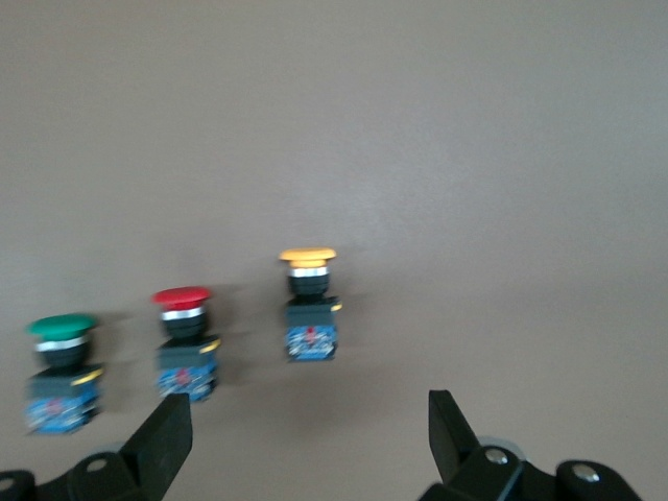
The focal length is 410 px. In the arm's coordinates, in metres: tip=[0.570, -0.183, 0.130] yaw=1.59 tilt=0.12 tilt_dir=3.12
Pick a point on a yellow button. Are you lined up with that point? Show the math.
Yellow button: at (310, 309)
Where the gripper would land: (318, 336)
Offset right in the picture ~ -0.006 m
Offset up in the picture ~ 0.019 m
Picture right, in the arm's axes = (cos(yaw), sin(yaw)) = (cos(1.59), sin(1.59)) = (-0.019, 1.000)
Picture up, in the arm's axes = (-sin(yaw), cos(yaw)) = (-1.000, -0.019)
Move = offset right * picture right + offset up * picture up = -0.006 * (-0.019, 1.000) + 0.019 * (-1.000, -0.019) = (-0.019, -0.006) m
New position = tip + move = (0.570, -0.183) + (-0.019, -0.006) = (0.551, -0.189) m
Distance to move = sqrt((-0.019)**2 + (-0.006)**2) = 0.01992 m
Lined up (within 0.02 m)? 0.01992 < 0.02, so yes
